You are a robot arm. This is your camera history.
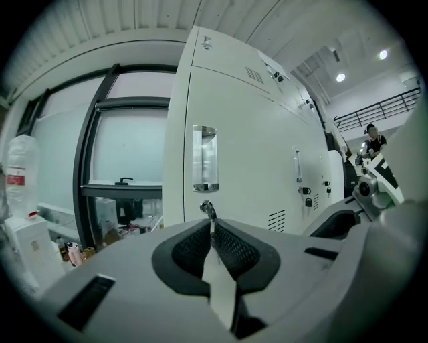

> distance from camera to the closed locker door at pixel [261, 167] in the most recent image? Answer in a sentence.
Relative to the camera, the closed locker door at pixel [261, 167] in the most recent image sits at a depth of 204 mm.
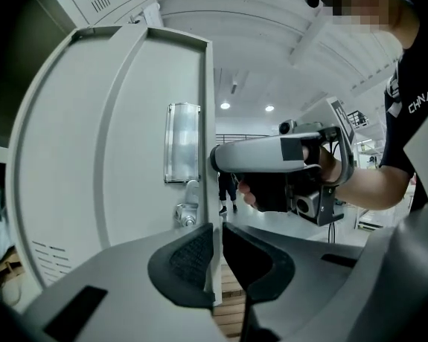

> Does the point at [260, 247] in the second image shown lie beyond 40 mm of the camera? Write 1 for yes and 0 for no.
1
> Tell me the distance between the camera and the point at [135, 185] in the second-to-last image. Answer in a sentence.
Seen from the camera, the point at [135, 185] in the second-to-last image lies at a depth of 712 mm.
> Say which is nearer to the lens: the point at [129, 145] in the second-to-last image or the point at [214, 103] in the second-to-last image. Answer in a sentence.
The nearer to the camera, of the point at [129, 145] in the second-to-last image and the point at [214, 103] in the second-to-last image, is the point at [214, 103] in the second-to-last image.
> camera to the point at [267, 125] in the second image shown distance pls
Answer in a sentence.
The point at [267, 125] in the second image shown lies at roughly 5854 mm from the camera.
